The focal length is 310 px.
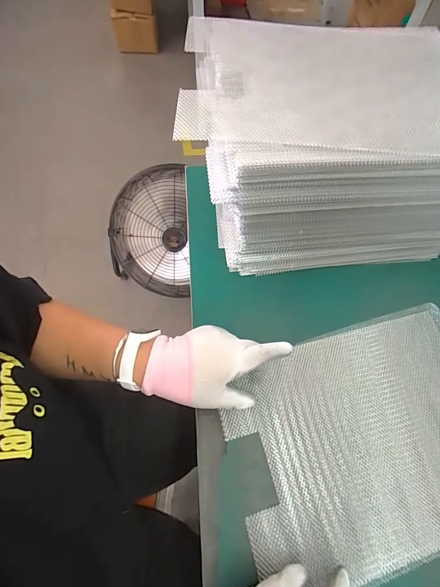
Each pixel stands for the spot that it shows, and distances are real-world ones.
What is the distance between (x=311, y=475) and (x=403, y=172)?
1.188 ft

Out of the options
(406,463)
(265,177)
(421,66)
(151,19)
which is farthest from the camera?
(151,19)

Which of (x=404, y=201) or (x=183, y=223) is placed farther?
(x=183, y=223)

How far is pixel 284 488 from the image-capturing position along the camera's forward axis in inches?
13.99

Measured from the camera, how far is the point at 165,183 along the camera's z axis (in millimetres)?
1003

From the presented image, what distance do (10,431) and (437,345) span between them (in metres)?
0.474

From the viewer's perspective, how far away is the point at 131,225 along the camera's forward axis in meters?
1.031

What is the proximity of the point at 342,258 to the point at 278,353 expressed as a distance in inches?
8.33

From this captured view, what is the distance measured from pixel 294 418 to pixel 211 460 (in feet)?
0.361

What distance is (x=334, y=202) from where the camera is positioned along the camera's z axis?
14.23 inches

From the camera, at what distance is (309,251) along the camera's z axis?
0.451 m

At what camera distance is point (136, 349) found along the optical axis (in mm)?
356

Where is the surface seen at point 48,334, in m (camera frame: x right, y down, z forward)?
(-0.192, 0.045, 0.366)

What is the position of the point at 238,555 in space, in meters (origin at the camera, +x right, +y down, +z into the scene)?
(0.020, 0.267, 0.326)

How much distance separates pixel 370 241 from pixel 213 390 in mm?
310

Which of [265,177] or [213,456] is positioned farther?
[213,456]

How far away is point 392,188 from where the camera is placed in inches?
13.76

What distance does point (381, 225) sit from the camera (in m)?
0.410

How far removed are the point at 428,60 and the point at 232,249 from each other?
38.5 centimetres

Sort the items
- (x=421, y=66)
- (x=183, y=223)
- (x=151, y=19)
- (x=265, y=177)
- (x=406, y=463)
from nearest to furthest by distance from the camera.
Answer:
(x=265, y=177) → (x=406, y=463) → (x=421, y=66) → (x=183, y=223) → (x=151, y=19)

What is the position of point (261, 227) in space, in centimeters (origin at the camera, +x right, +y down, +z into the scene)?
(5.4, -8.4, 39.1)

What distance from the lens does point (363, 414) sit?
0.386 meters
